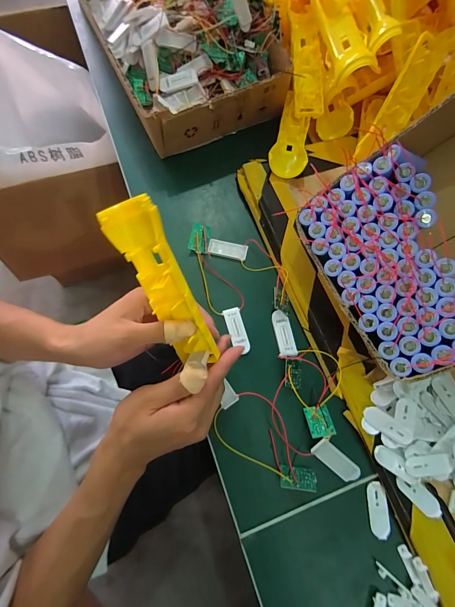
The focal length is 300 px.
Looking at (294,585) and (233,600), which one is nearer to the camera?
(294,585)

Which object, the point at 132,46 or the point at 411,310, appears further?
the point at 132,46

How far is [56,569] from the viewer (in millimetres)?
289

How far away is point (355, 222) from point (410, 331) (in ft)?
0.396

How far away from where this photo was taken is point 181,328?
0.279m

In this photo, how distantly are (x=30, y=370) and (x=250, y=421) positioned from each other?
29.9 centimetres

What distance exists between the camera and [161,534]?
35.05 inches

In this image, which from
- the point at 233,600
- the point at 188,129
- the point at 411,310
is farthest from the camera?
the point at 233,600

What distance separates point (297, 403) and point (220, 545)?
2.828 feet

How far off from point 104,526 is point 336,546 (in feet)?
0.759

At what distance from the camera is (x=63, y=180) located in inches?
27.39

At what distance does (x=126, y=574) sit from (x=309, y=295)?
1015 mm

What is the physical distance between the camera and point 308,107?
440 mm

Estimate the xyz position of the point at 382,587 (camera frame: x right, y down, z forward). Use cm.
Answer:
(15.0, 27.5, 29.4)

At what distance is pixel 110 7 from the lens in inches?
18.81

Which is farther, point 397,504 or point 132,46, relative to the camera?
point 132,46

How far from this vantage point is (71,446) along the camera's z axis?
0.409 metres

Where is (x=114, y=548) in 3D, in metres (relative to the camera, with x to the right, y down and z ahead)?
(-0.159, 0.345, 0.429)

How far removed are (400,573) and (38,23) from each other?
1.427 m

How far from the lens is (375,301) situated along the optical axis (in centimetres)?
30.1

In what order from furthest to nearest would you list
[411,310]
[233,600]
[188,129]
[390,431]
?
[233,600] > [188,129] > [390,431] > [411,310]

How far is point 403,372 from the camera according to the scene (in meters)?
0.287

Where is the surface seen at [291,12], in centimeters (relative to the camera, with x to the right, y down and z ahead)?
(9.3, -42.2, 44.1)
